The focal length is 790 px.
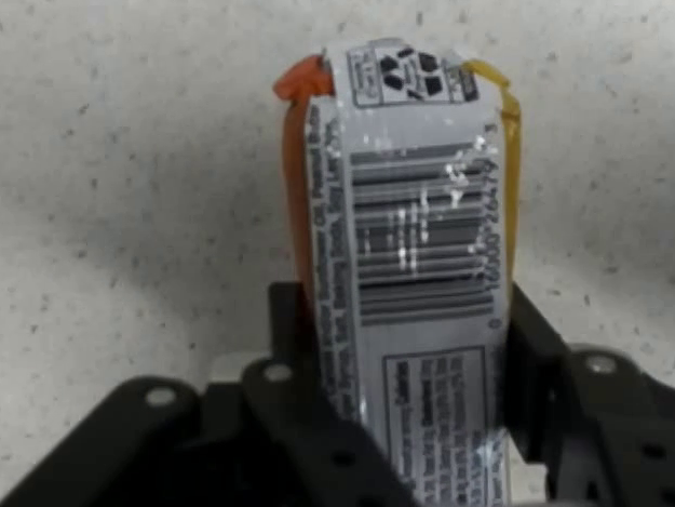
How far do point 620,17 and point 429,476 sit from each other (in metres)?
0.11

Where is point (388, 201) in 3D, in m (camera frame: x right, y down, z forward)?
(0.009, -0.009, 0.143)

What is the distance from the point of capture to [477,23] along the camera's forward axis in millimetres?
180

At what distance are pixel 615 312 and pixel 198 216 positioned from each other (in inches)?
4.12

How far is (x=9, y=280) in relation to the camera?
19.8cm

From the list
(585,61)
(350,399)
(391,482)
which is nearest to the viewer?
(391,482)

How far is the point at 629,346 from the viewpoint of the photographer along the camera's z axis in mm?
205

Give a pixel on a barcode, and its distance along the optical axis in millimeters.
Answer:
(423, 234), 145 millimeters

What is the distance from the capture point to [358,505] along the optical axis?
9.1 cm

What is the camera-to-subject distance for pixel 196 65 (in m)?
0.18

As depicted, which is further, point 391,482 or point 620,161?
point 620,161

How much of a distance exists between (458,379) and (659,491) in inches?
2.24

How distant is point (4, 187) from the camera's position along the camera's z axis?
0.19 meters

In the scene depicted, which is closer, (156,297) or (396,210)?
(396,210)

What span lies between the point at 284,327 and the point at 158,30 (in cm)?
7.8

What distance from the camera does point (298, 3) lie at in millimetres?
178

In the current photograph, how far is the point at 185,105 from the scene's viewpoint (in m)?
0.18

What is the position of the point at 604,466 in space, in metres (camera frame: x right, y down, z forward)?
(0.032, 0.026, 0.101)
